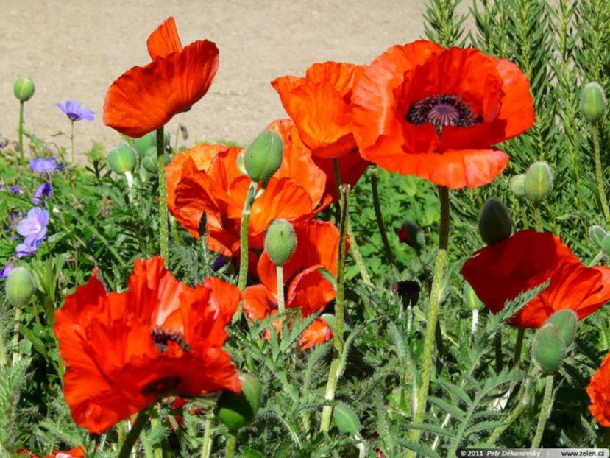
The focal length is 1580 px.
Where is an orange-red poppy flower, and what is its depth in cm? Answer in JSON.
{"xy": [143, 343], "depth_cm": 83.5}
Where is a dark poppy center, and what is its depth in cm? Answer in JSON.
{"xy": [442, 112], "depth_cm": 100.9}
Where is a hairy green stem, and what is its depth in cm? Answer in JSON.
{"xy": [431, 316], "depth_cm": 99.0}
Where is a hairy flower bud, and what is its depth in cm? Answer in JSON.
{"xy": [263, 156], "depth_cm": 106.0}
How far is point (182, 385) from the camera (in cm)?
84.5
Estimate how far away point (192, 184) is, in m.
1.213
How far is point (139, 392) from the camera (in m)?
0.840
